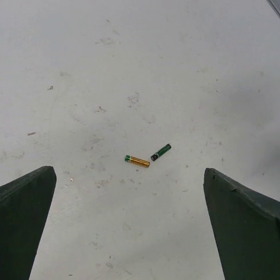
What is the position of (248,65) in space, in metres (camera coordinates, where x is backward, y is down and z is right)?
(-0.599, -0.176, 0.257)

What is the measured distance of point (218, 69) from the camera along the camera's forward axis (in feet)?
1.868

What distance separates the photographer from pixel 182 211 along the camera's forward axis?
0.428 m

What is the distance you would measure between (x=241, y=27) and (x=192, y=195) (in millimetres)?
465

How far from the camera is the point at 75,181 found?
0.401 meters

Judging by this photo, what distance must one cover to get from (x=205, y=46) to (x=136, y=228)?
1.413 ft

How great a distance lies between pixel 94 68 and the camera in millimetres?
488

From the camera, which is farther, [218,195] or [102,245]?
[102,245]

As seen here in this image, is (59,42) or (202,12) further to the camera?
(202,12)

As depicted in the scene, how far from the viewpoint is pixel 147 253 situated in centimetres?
38.9

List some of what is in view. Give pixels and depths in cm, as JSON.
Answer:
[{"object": "dark green battery", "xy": [161, 152], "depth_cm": 45.2}, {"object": "counter", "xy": [8, 87], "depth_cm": 42.9}, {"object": "yellow-gold battery", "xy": [137, 161], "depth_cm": 43.4}]

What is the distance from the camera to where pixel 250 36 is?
0.639 metres

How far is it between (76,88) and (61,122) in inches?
2.87

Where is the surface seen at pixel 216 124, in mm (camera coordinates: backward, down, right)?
(-513, -32, 155)

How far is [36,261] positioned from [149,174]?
21.5cm

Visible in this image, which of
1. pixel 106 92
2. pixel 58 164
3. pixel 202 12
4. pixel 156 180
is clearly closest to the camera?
pixel 58 164

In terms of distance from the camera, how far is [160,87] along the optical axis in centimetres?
51.1

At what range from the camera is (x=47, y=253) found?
35.4 cm
